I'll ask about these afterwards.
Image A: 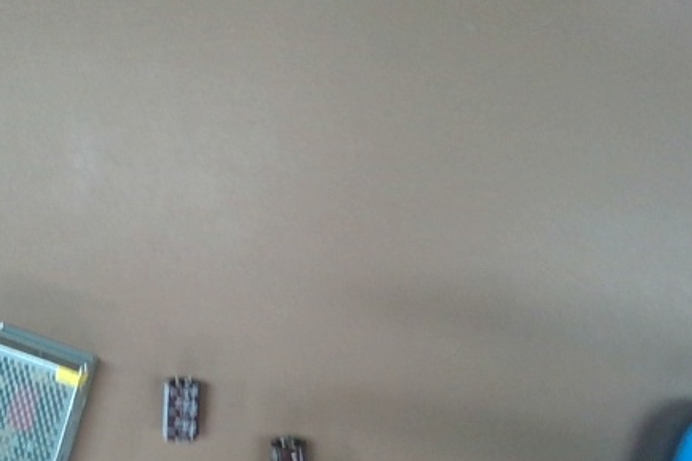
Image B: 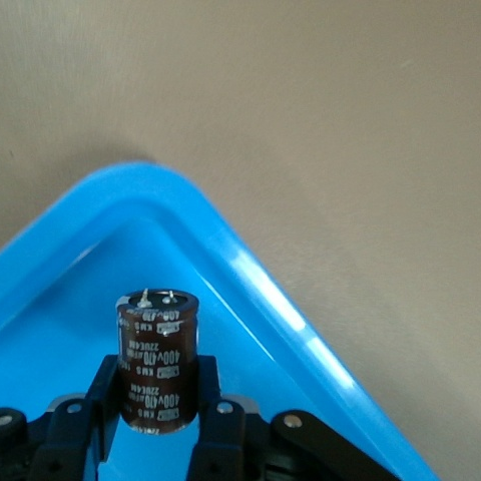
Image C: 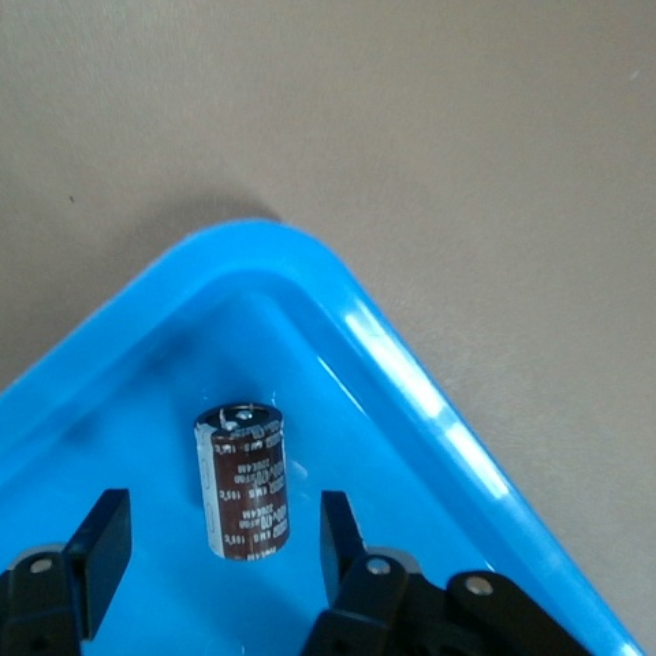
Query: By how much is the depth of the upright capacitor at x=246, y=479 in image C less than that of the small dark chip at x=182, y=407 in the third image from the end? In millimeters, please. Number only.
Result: 324
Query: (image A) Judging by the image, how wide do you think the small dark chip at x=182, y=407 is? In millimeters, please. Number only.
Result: 30
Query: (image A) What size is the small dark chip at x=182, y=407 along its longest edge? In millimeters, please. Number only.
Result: 52
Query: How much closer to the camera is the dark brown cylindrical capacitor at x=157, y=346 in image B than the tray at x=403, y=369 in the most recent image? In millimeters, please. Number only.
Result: 29
